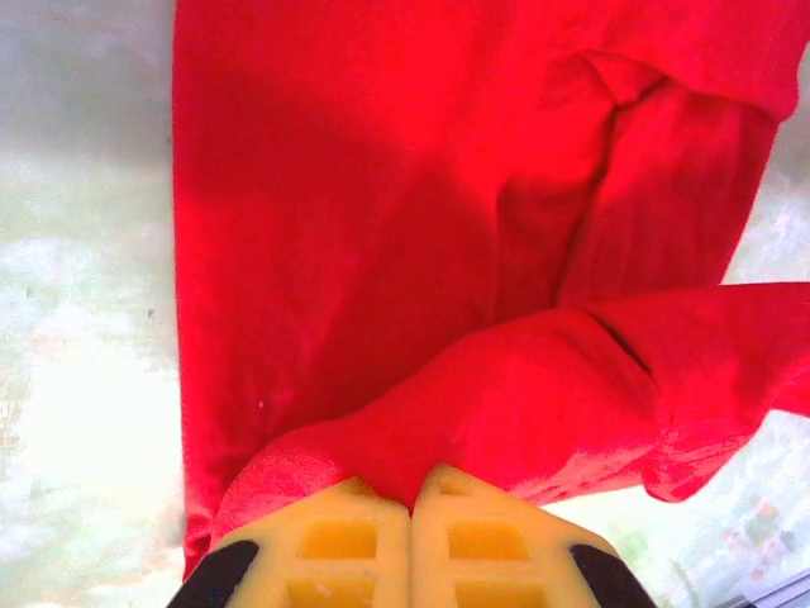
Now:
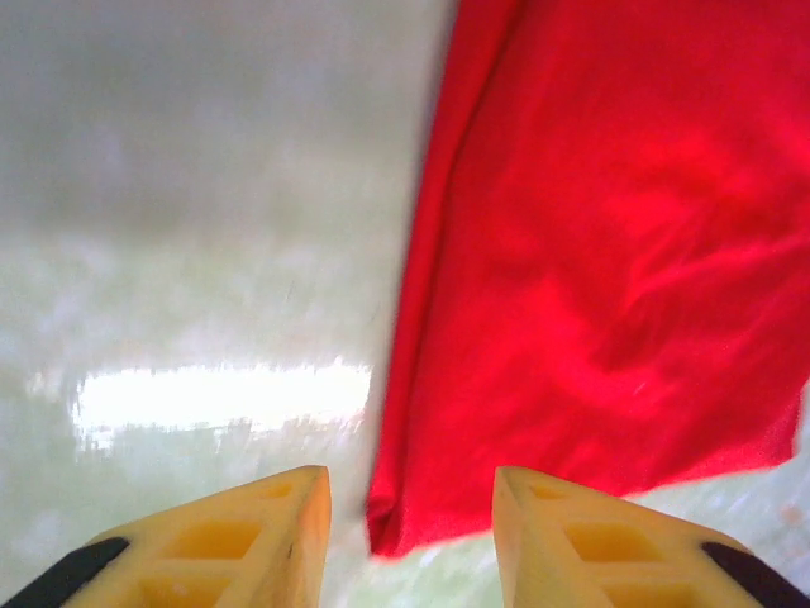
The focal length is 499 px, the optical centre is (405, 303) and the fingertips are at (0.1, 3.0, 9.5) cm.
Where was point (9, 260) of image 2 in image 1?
out of view
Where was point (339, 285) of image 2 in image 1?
[95, 279]
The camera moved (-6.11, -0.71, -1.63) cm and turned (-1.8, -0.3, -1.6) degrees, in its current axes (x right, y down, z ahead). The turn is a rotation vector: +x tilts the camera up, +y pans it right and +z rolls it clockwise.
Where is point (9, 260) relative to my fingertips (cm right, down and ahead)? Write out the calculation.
In image 1: out of view, so can't triangulate
Depth by eye ≈ 10.9 cm
Right of the camera ≈ -8.8 cm
Down from the camera ≈ -1.0 cm
Offset = (right, down, depth) − fingertips = (-8.8, -1.0, 10.9) − (0.1, 3.0, 9.5) = (-8.9, -4.0, 1.4) cm
Between the fingers? no
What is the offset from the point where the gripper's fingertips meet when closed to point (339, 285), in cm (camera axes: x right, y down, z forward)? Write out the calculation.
In image 1: (95, 279)
Lens distortion: small
Corrected for the turn = (95, 279) rotated by (1.8, 0.3, 1.6) degrees = (99, 255)
Parallax in x = 99 − 339 = -240 px
Pixels from centre = 99 − 405 = -306 px
Depth = (focal length × move right − pixels from centre × move ahead) ÷ parallax = (499 × (-6.11) − (-306) × (-1.63)) ÷ (-240) = (-3048.89 − 498.78) ÷ (-240) = -3547.67 ÷ (-240) = 14.8 cm
Right of the camera = (x − centre x) × depth ÷ focal length = (339 − 405) × 14.8 ÷ 499 = -2.0 cm
Down from the camera = (y − centre y) × depth ÷ focal length = (285 − 303) × 14.8 ÷ 499 = -0.5 cm
Offset = (right, down, depth) − fingertips = (-2.0, -0.5, 14.8) − (0.1, 3.0, 9.5) = (-2.1, -3.5, 5.3) cm
Between the fingers? no
